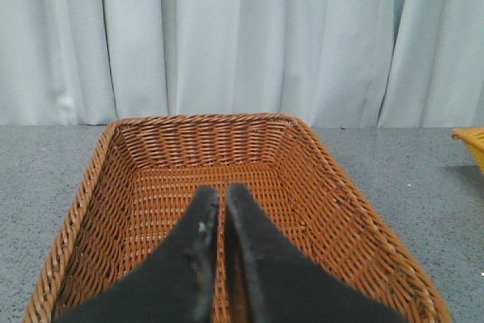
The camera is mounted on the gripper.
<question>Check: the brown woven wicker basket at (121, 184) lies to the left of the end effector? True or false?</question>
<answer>true</answer>
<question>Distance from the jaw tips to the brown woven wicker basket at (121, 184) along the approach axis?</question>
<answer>287 millimetres forward.</answer>
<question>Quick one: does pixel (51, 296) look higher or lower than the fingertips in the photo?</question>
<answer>Lower.</answer>
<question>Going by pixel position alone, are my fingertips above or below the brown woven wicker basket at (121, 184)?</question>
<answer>Below.</answer>
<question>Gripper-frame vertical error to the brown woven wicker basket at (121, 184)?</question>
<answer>148 millimetres down.</answer>
